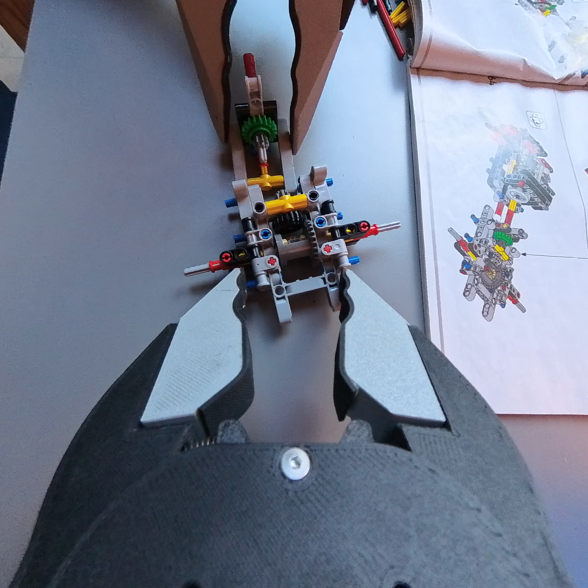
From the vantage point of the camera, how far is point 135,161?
0.555 ft

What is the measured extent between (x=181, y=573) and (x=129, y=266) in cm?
15.8

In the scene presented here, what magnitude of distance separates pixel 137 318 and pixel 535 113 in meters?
0.335

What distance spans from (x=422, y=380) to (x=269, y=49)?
259 millimetres

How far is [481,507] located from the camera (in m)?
0.044

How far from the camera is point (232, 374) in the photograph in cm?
7.2

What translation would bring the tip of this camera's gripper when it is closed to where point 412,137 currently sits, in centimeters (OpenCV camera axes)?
(9.2, -10.7, 3.9)

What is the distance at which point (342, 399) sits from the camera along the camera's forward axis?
7.5 centimetres

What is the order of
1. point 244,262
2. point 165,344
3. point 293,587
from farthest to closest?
point 244,262
point 165,344
point 293,587

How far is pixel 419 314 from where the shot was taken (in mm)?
164

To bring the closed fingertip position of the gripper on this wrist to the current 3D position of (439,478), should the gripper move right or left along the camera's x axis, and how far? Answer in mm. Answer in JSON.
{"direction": "right", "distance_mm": 29}

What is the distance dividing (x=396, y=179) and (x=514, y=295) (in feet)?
0.377

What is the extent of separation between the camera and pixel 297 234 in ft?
0.503

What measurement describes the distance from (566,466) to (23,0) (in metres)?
1.273

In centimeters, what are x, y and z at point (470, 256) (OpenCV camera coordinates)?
(12.2, -2.6, 17.1)

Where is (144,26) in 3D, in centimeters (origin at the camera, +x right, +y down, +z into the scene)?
(-11.6, -20.7, 19.1)

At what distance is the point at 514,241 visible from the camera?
176 millimetres

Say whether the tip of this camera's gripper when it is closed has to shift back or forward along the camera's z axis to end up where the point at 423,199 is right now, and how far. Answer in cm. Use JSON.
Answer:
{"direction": "forward", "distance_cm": 2.4}

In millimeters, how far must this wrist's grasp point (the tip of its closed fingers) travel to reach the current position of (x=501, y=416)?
158

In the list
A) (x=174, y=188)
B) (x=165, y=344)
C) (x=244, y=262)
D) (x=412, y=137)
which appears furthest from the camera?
(x=412, y=137)

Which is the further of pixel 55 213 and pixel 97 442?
pixel 55 213

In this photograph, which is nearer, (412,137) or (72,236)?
(72,236)

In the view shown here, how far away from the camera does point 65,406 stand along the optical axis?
137 mm

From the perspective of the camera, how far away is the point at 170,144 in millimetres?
174

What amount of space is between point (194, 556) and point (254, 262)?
116 millimetres

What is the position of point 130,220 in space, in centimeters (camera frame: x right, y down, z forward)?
(-10.7, -4.8, 16.1)
